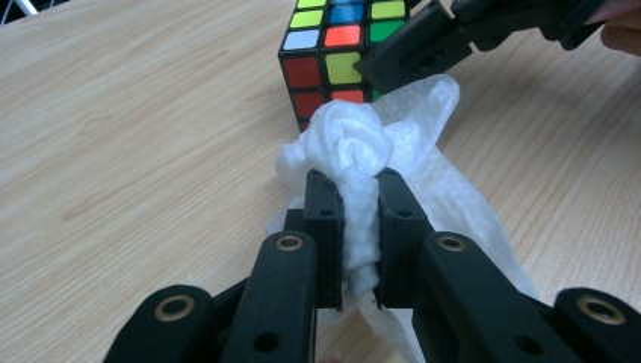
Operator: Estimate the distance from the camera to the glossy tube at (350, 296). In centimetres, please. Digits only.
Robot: glossy tube not found
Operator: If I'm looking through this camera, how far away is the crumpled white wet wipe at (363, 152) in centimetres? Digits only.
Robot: 9.8
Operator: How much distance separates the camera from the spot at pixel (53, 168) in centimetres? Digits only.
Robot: 18.3
